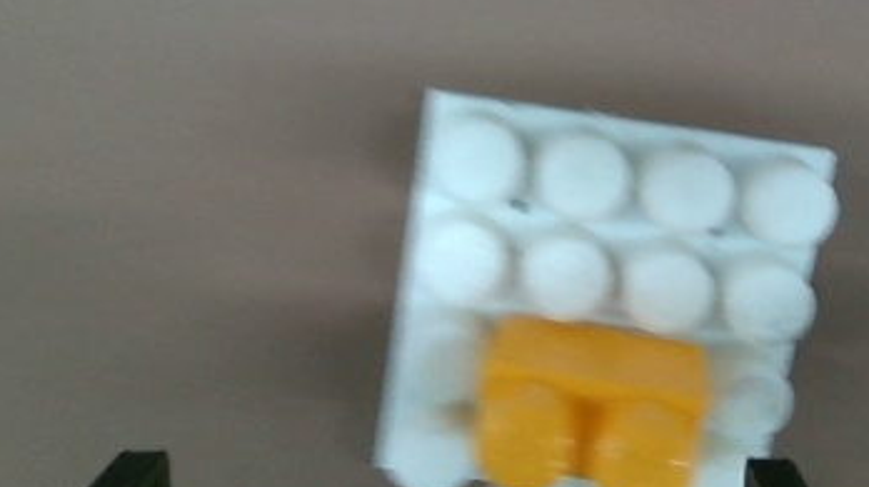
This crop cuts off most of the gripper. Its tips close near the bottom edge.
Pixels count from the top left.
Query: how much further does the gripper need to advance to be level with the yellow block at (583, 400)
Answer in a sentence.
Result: Along the tool axis, the yellow block at (583, 400) sits beyond the tool tip by 4.3in.
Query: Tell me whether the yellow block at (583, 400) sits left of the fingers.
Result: No
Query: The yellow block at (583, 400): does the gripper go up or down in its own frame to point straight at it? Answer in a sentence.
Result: For pointing at the yellow block at (583, 400), the required vertical shift in the gripper's own frame is down.
